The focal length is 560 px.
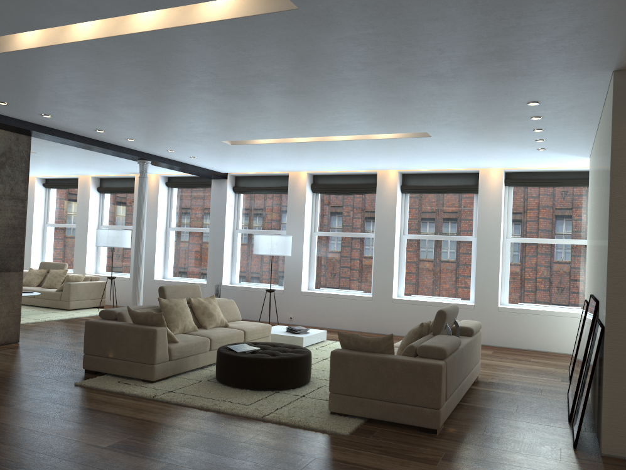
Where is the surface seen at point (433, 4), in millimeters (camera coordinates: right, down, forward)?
(728, -1394, 3364)

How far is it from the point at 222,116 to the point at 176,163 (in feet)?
12.8

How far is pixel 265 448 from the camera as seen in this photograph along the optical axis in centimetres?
411

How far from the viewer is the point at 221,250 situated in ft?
38.4

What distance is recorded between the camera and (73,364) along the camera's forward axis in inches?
261

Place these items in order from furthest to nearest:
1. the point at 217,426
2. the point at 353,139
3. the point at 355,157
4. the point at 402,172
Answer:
the point at 402,172 → the point at 355,157 → the point at 353,139 → the point at 217,426

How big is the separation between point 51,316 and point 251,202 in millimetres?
4443

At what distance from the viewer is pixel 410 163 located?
9.20 meters

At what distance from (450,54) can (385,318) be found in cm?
667

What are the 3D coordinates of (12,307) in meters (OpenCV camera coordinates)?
(-4.14, 1.00, 7.70)

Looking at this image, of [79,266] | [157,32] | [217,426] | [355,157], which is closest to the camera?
[157,32]

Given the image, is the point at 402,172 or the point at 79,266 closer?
the point at 402,172

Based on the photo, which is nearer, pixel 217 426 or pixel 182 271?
pixel 217 426

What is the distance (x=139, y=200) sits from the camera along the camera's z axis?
959 centimetres

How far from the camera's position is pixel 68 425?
445cm

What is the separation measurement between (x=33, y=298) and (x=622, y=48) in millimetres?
11633

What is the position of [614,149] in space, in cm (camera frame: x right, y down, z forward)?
(236, -67, 434)

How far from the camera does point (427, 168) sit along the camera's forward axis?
380 inches

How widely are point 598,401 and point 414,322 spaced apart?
5214mm

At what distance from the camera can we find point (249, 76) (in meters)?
4.95

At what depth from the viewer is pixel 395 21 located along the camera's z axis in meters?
3.63

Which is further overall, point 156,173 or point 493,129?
point 156,173

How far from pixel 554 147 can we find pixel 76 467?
663 cm
